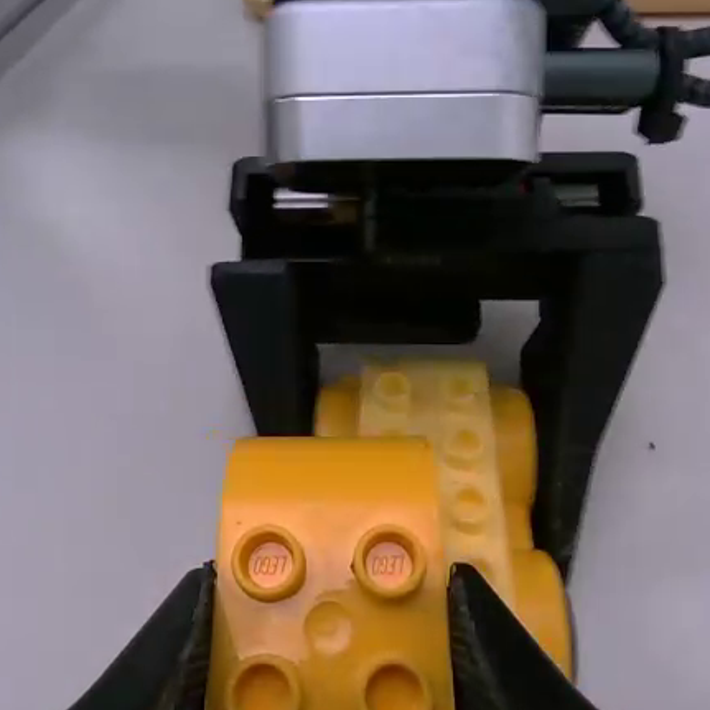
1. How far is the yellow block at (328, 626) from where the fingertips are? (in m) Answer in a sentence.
The separation between the fingertips and the yellow block at (328, 626) measures 0.008 meters.
